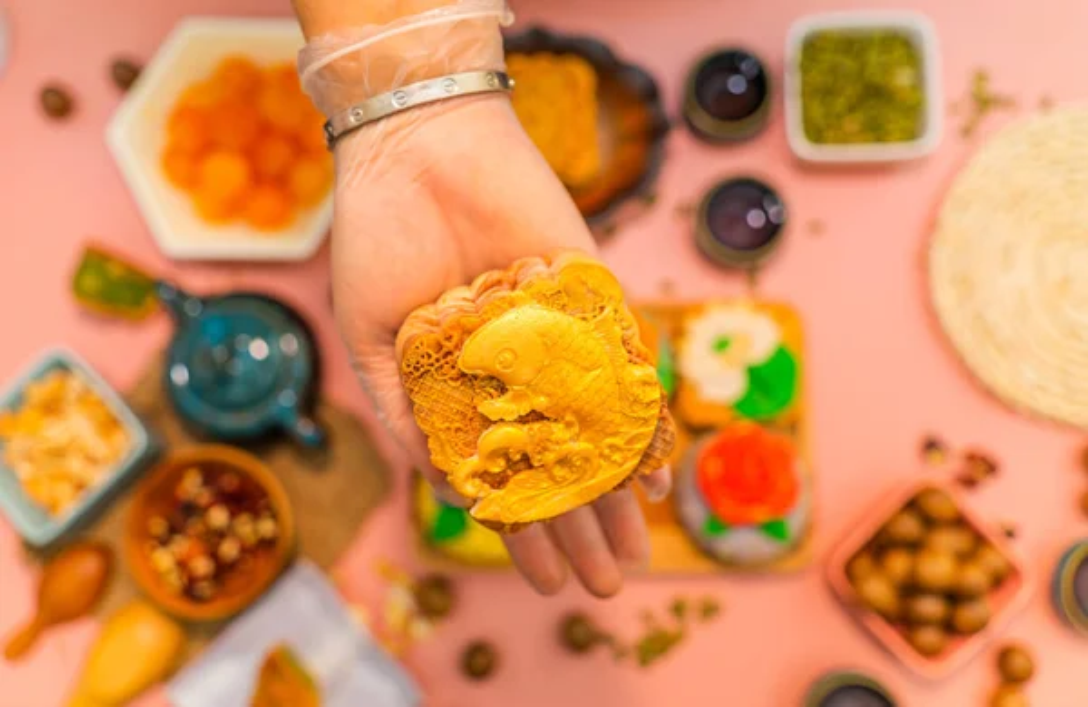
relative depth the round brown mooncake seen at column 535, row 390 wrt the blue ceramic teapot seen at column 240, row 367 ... -16.7 centimetres
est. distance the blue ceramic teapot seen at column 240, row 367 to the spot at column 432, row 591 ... 13.9 centimetres
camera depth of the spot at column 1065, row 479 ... 69.1 centimetres
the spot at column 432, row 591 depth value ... 68.3 centimetres
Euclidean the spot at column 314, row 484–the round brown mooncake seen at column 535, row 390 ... 22.8 centimetres
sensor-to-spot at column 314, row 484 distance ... 69.9 centimetres
